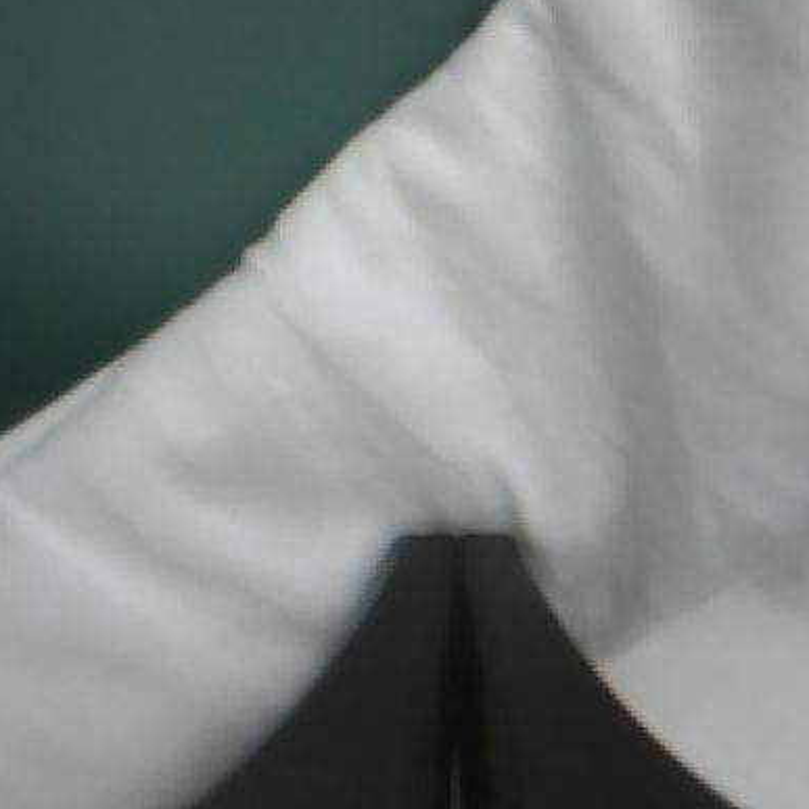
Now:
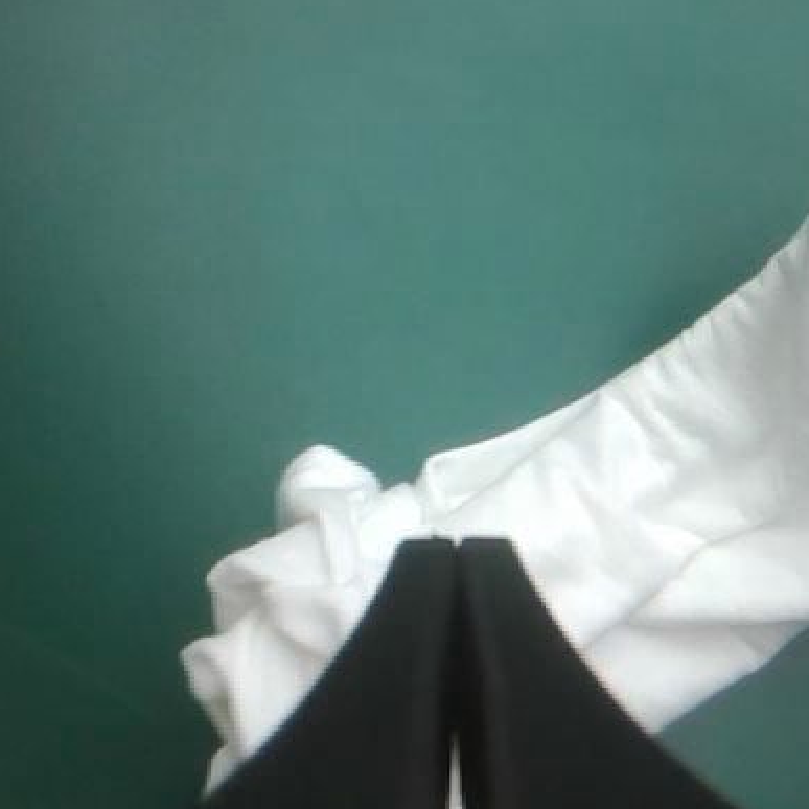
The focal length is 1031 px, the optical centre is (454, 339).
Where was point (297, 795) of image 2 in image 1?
on the gripper
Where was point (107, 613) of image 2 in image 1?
out of view
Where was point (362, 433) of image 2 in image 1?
out of view
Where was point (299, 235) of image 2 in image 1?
out of view
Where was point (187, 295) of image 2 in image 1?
out of view
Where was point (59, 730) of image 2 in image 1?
out of view
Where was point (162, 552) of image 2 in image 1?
out of view
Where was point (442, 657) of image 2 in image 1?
on the gripper
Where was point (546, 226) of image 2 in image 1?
out of view
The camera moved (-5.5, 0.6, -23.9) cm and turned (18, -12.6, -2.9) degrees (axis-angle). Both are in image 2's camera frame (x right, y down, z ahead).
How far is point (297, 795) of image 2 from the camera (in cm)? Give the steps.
In image 1: it moves with the camera, so can't triangulate
Depth by eye ≈ 6.9 cm
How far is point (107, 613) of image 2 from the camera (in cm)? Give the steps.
In image 1: out of view, so can't triangulate
Depth by eye ≈ 32.9 cm
